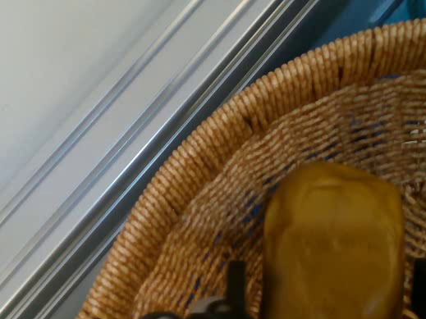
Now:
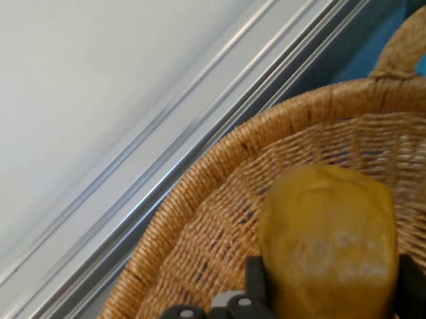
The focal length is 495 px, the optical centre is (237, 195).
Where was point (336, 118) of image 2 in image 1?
[377, 77]
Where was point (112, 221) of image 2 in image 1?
[72, 212]
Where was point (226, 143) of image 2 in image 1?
[223, 119]
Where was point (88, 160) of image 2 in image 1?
[38, 133]
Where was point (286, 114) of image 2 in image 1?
[308, 73]
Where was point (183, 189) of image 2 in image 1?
[163, 187]
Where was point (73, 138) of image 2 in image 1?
[16, 106]
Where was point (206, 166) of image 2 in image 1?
[195, 153]
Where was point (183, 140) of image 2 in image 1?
[159, 105]
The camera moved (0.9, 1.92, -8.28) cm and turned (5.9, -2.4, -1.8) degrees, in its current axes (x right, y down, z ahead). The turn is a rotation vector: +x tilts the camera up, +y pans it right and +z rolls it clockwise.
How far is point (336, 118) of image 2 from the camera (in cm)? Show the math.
Match in image 1: (377, 77)
Lens distortion: small
Corrected for the turn = (377, 77) rotated by (-5.9, 2.4, 1.8) degrees = (400, 133)
Disparity in x = 400 - 336 = 64 px
Pixels from centre = 400 - 237 = 163 px
Depth = (focal length * move right - pixels from centre * move ahead) / disparity = (495 * 0.9 - 163 * (-8.28)) / 64 = (445.5 - (-1349.64)) / 64 = 1795.14 / 64 = 28.0 cm
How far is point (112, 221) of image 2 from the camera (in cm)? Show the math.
Match in image 1: (72, 212)
Lens distortion: small
Corrected for the turn = (72, 212) rotated by (-5.9, 2.4, 1.8) degrees = (92, 258)
Disparity in y = 258 - 221 = 37 px
Pixels from centre = 258 - 195 = 63 px
Depth = (focal length * move down - pixels from centre * move ahead) / disparity = (495 * 1.92 - 63 * (-8.28)) / 37 = (950.4 - (-521.64)) / 37 = 1472.04 / 37 = 39.8 cm
